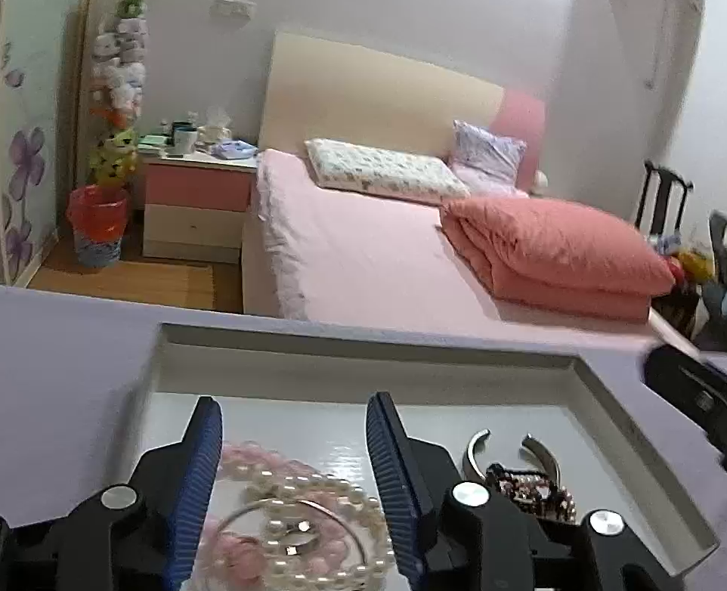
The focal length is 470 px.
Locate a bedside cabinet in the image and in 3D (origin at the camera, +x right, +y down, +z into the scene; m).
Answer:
(194, 208), at (-0.681, -0.355, 1.789)

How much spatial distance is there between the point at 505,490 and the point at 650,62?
3.223 meters

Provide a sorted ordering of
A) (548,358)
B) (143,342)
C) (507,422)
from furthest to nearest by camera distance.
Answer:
(548,358)
(507,422)
(143,342)

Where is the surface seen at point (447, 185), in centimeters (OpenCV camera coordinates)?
(35.0, -44.7, 186.5)

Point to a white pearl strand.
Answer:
(334,503)

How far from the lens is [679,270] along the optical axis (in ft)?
6.359

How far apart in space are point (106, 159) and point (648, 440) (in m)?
2.021

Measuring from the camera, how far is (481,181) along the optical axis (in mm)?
2078

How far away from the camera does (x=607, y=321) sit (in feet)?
4.421

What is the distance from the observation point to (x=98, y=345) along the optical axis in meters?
0.273

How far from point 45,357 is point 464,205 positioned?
4.660ft

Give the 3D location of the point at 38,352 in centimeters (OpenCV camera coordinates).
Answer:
(-20.8, 3.8, 24.7)

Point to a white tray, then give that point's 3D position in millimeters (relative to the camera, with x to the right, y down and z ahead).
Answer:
[372,352], at (6, 38, 310)

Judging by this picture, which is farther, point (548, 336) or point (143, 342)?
point (548, 336)

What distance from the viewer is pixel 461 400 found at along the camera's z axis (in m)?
0.323

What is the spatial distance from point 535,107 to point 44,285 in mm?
2473

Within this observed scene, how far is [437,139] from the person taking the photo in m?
2.182

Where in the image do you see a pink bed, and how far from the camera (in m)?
[372, 254], 1.307 m

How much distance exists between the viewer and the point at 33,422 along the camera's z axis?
0.663 feet

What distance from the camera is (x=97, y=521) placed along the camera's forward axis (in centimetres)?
6.2

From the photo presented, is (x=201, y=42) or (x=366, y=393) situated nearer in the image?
(x=366, y=393)
